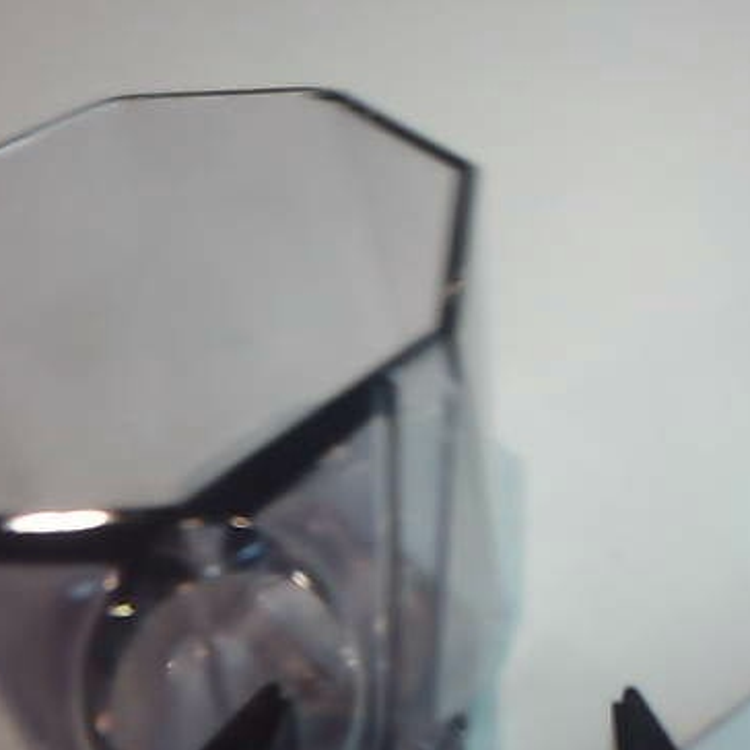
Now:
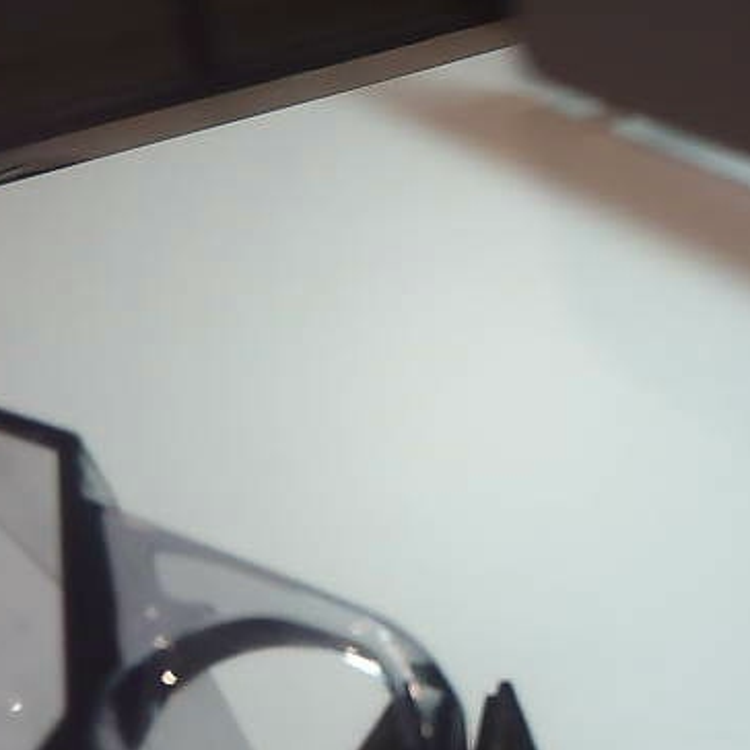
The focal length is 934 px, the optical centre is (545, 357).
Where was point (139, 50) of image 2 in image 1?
out of view
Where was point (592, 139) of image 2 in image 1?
out of view
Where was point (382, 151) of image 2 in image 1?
out of view
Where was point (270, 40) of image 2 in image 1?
out of view
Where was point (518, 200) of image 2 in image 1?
out of view
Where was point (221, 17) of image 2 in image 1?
out of view
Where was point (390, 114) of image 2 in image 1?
out of view
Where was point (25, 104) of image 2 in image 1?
out of view
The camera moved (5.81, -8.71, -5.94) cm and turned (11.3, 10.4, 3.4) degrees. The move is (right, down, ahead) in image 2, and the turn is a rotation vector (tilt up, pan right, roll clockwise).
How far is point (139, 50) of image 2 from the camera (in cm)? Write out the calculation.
Same point in image 1: out of view, so can't triangulate
Depth by eye: about 210.8 cm
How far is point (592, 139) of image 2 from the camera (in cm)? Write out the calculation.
Same point in image 1: out of view, so can't triangulate
Depth by eye: about 72.4 cm
